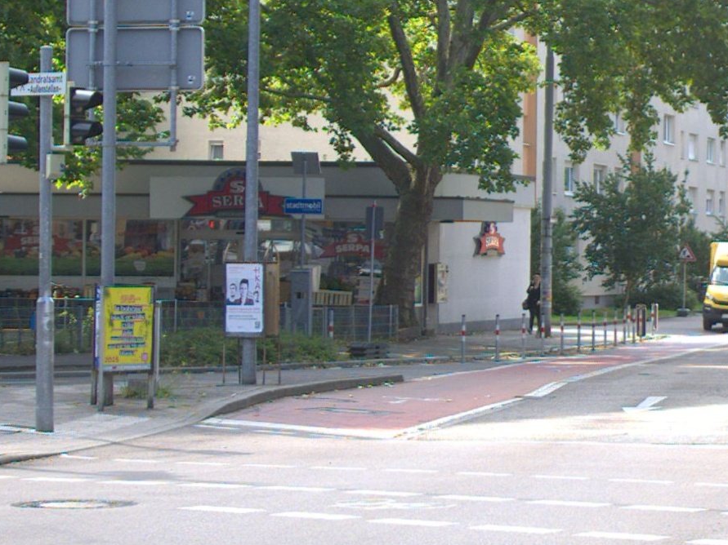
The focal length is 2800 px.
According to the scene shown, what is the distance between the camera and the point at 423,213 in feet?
218

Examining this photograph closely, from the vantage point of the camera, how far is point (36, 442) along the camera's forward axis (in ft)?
78.7

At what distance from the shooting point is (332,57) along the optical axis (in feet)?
200

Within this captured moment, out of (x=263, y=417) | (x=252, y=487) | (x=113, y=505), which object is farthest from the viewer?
(x=263, y=417)

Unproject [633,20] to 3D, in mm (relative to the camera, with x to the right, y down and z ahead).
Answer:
(5501, -5121, 57047)

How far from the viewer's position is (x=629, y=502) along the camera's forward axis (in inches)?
704

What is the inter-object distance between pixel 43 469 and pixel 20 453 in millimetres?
1129

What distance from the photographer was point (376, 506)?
57.3 ft

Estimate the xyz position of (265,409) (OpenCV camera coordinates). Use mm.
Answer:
(-1030, 1424, 29362)

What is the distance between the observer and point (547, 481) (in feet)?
65.3

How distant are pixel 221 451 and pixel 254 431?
2.26 metres

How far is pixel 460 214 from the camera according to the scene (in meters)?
73.1

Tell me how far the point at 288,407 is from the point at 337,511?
13055 millimetres

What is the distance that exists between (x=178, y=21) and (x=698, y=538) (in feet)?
47.7

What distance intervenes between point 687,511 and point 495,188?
52786mm

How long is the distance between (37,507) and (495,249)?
59.3 m

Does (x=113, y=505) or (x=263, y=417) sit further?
(x=263, y=417)

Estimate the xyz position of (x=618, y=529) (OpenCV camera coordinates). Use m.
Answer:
(1.45, 1.46, 15.91)

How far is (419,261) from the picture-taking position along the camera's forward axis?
6616 centimetres

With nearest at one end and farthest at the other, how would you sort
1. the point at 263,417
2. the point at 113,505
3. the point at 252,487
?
the point at 113,505
the point at 252,487
the point at 263,417

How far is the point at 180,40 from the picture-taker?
28.9 meters
